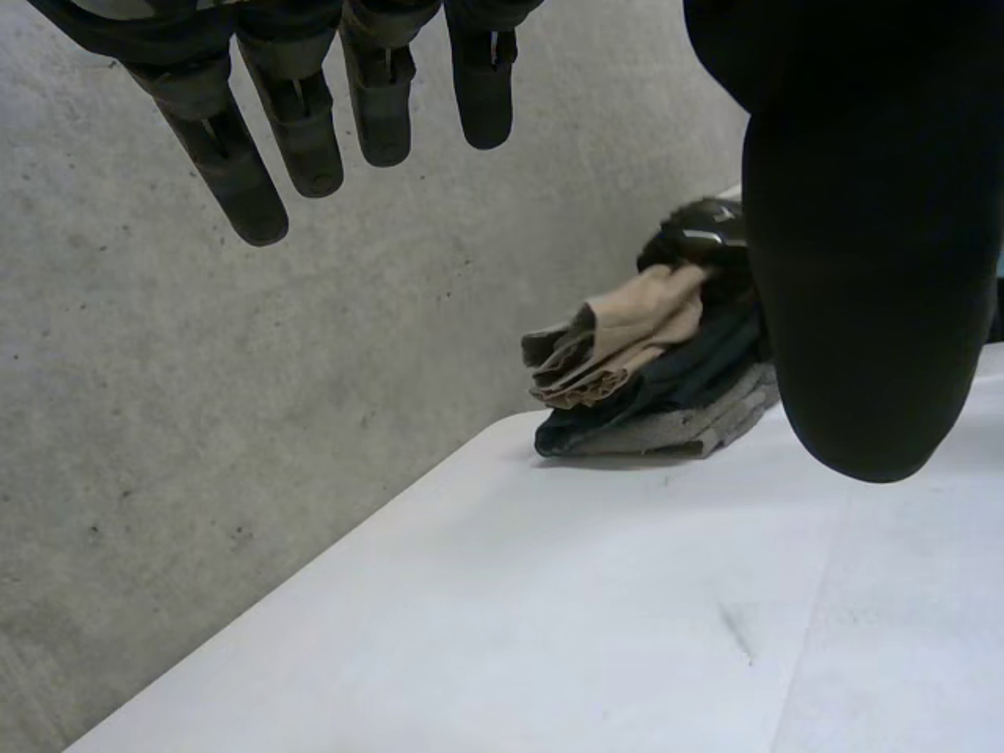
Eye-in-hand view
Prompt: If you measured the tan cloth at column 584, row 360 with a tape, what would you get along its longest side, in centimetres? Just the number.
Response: 18.6

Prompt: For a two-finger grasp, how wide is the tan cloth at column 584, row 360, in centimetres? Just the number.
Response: 7.2

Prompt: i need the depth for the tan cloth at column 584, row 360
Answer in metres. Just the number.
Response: 0.594

